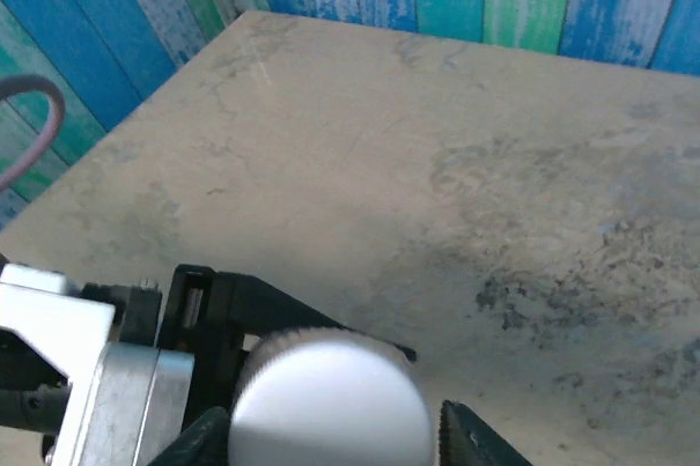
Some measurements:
Prompt: How far do the arm's fingertips sit from the cap at 330,452? Answer in cm.
Response: approx 1.1 cm

